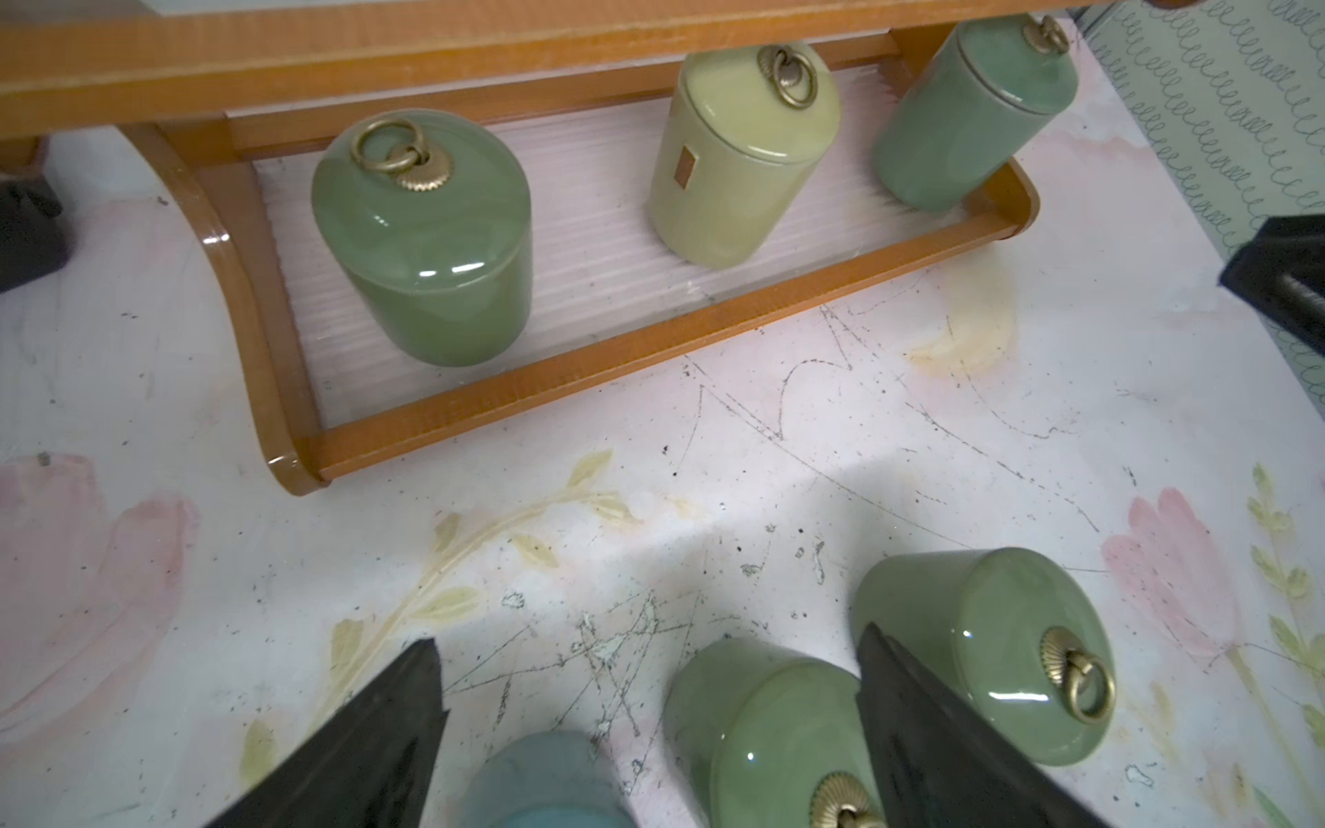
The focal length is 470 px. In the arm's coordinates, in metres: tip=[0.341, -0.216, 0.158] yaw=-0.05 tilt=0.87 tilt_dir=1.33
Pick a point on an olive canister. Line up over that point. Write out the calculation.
Olive canister: pixel (756, 110)
Spot straight below the gripper: (589, 628)
Offset right in the image ≈ 0.053 m
Offset up in the image ≈ 0.197 m
Image right, in the arm's axes = (cos(yaw), sin(yaw)) = (cos(-0.05), sin(-0.05)) = (0.999, -0.050)
Image up, in the arm's axes = (-sin(yaw), cos(yaw)) = (0.050, 0.999)
Move = offset right × image right + offset up × image up = 0.053 × (0.999, -0.050) + 0.197 × (0.050, 0.999) = (0.063, 0.194) m
Goal = tip + move = (0.341, -0.216) + (0.063, 0.194) = (0.404, -0.022) m
Length of the move = √(0.063² + 0.194²) = 0.204 m
Already lined up (within 0.02 m)? 0.204 ≥ 0.02, so no
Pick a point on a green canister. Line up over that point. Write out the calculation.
Green canister: pixel (761, 717)
Spot straight below the gripper: (589, 628)
Offset right in the image ≈ 0.052 m
Offset up in the image ≈ -0.023 m
Image right, in the arm's axes = (cos(yaw), sin(yaw)) = (cos(-0.05), sin(-0.05)) = (0.999, -0.050)
Image up, in the arm's axes = (-sin(yaw), cos(yaw)) = (0.050, 0.999)
Move = offset right × image right + offset up × image up = 0.052 × (0.999, -0.050) + (-0.023) × (0.050, 0.999) = (0.051, -0.026) m
Goal = tip + move = (0.341, -0.216) + (0.051, -0.026) = (0.392, -0.242) m
Length of the move = √(0.051² + (-0.026)²) = 0.057 m
Already lined up (within 0.02 m)? 0.057 ≥ 0.02, so no
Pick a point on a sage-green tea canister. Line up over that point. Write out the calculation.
Sage-green tea canister: pixel (421, 188)
Spot straight below the gripper: (589, 628)
Offset right in the image ≈ -0.074 m
Offset up in the image ≈ 0.135 m
Image right, in the arm's axes = (cos(yaw), sin(yaw)) = (cos(-0.05), sin(-0.05)) = (0.999, -0.050)
Image up, in the arm's axes = (-sin(yaw), cos(yaw)) = (0.050, 0.999)
Move = offset right × image right + offset up × image up = -0.074 × (0.999, -0.050) + 0.135 × (0.050, 0.999) = (-0.067, 0.139) m
Goal = tip + move = (0.341, -0.216) + (-0.067, 0.139) = (0.274, -0.077) m
Length of the move = √((-0.067)² + 0.139²) = 0.154 m
Already lined up (within 0.02 m)? 0.154 ≥ 0.02, so no
